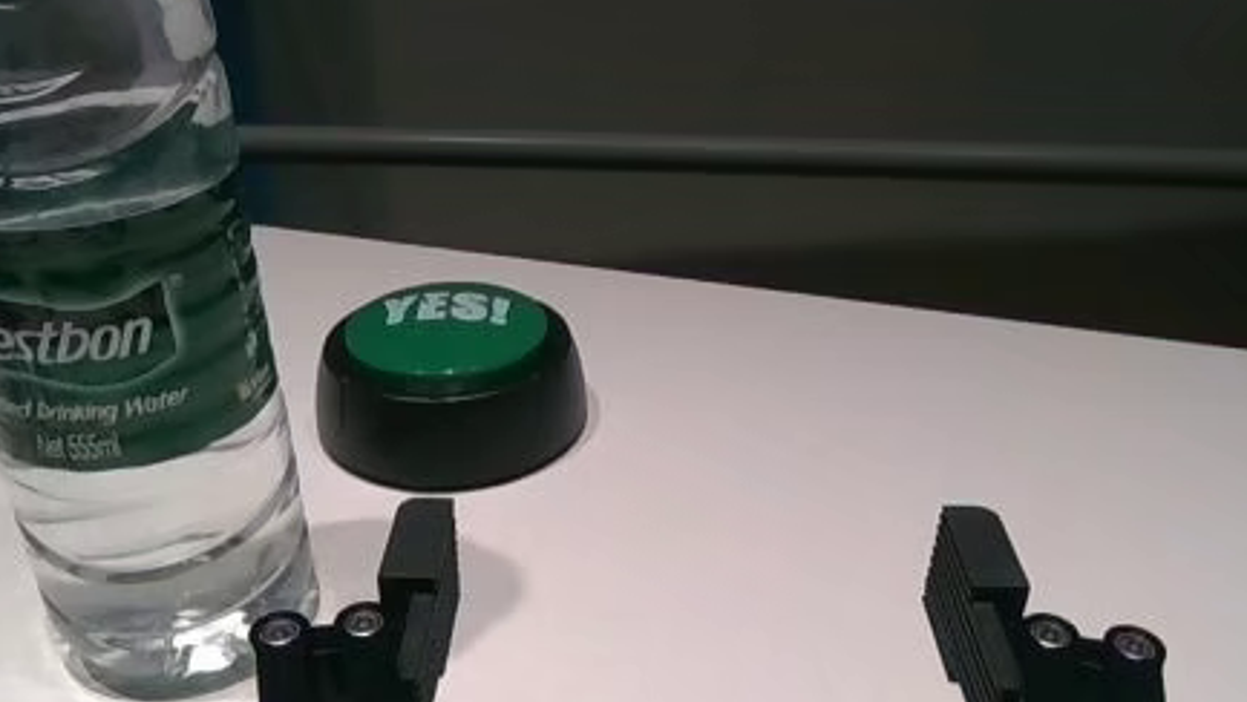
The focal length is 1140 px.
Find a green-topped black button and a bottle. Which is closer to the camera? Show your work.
Green-topped black button: at (450, 381), depth ≈ 33.9 cm
Bottle: at (33, 30), depth ≈ 19.0 cm
Compare the depths: 19.0 < 33.9
Closer to the camera: bottle
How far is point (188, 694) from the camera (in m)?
0.269
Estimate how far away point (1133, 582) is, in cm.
30.7
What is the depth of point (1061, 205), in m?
0.880
